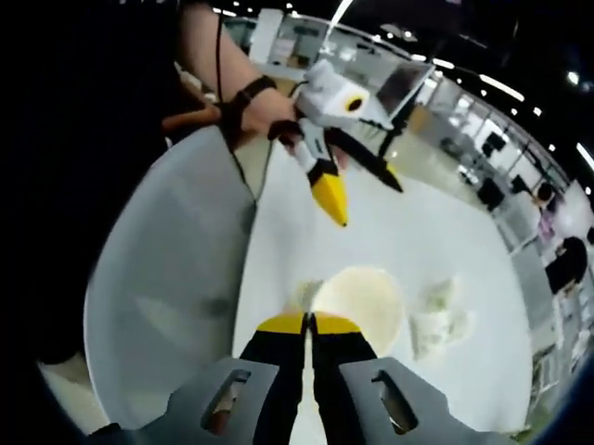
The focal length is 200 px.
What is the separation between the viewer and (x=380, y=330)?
0.125 m

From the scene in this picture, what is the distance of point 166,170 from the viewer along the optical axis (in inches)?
7.06

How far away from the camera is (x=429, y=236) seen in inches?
18.12

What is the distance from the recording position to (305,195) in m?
0.424

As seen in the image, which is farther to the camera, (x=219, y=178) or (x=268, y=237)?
(x=268, y=237)

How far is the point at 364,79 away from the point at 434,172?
367.5 centimetres

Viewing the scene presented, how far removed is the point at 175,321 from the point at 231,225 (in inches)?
7.06

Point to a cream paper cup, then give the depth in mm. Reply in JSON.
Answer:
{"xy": [360, 298], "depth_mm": 129}

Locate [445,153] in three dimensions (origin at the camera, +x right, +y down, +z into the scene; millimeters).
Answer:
(3841, -2017, 4192)

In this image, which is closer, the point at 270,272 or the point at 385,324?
the point at 385,324

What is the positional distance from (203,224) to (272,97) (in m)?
0.199

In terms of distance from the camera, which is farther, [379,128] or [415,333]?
[379,128]

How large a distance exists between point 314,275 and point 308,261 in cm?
2.6

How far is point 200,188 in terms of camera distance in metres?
0.239

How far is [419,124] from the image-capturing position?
410.0 cm

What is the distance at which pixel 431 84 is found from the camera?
11.422 feet

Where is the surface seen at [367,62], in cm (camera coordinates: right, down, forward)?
(173.6, -474.8, 403.5)

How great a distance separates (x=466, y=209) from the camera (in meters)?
0.675
